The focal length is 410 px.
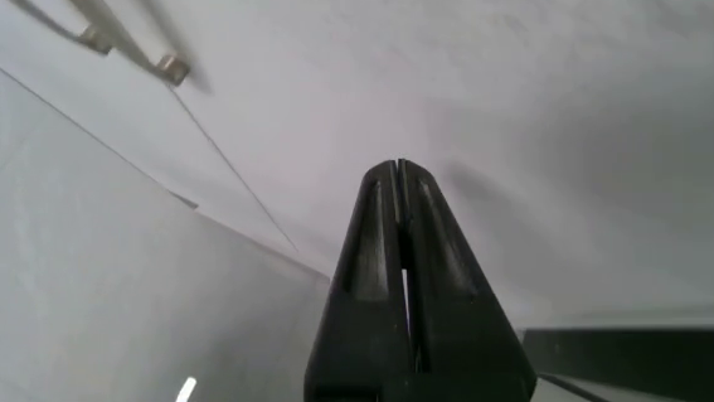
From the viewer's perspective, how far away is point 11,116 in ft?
3.365

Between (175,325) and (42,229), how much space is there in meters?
0.390

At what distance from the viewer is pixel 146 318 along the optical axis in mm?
879

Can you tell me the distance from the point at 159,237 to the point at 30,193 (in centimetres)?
33.9

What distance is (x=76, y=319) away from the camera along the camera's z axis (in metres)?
0.888

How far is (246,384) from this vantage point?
84.0 cm

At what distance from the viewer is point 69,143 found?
3.263 feet

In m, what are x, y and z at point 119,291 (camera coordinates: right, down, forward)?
(-0.515, 0.196, 0.894)

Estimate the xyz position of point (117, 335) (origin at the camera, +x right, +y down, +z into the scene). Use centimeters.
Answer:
(-50.6, 28.5, 87.4)

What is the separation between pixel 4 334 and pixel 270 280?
580mm

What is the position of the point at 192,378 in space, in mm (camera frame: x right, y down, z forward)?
(-339, 364, 848)

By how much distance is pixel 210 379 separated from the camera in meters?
0.847

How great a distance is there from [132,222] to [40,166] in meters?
0.284

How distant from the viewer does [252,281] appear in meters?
0.884

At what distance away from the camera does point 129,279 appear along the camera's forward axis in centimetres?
89.8

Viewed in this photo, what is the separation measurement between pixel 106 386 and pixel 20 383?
18.4 cm

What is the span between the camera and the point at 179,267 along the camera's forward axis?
0.899 m

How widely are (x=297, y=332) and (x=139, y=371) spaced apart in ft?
1.106
